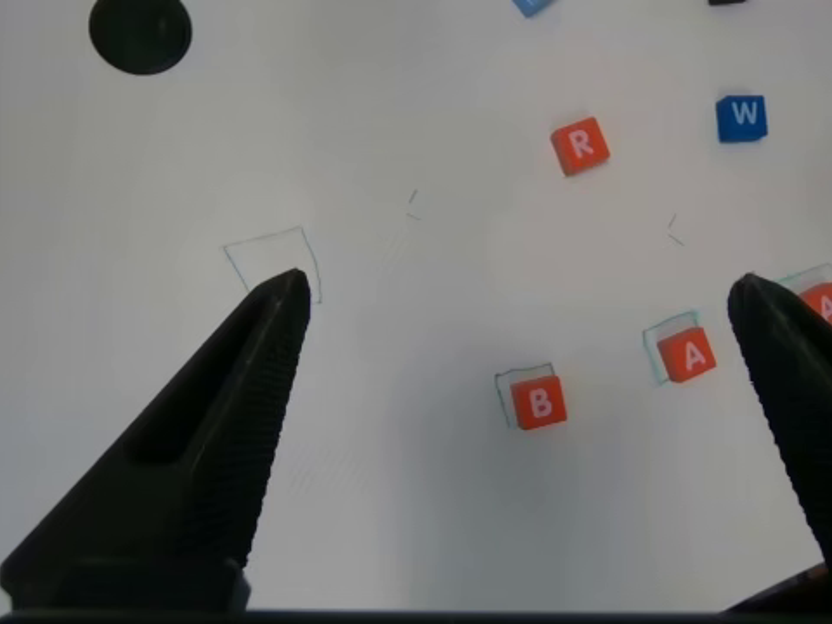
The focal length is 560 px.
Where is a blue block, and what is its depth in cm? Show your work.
Position in the image: (742, 110)
Edge pixels: (740, 95), (743, 142)
Size in the image = √((743 − 740)² + (142 − 95)²) = 47 px
Actual size ≈ 3.3 cm
Depth = focal length × actual size / size in the image = 560 × 3.3 / 47 = 39.3 cm
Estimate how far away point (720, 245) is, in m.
0.405
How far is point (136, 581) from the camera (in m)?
0.064
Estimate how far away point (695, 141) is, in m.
0.406
